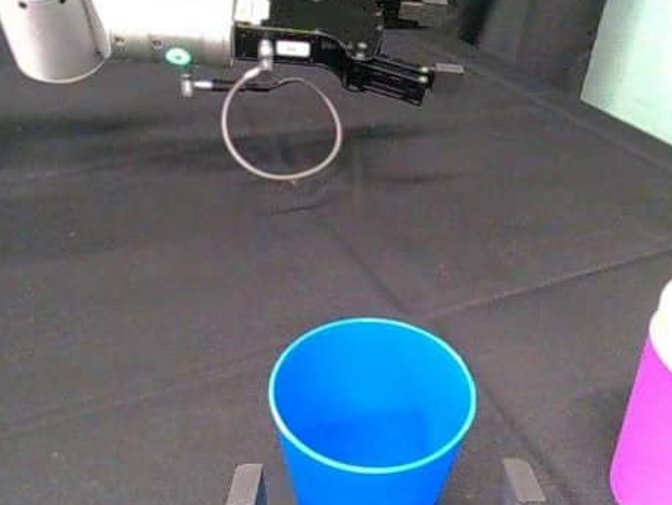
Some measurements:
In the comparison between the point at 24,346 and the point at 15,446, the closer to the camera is the point at 15,446.
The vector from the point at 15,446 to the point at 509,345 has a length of 248 mm.
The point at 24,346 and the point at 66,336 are 22 mm apart.
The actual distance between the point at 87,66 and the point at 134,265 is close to 137 mm.
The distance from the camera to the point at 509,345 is 312 mm.
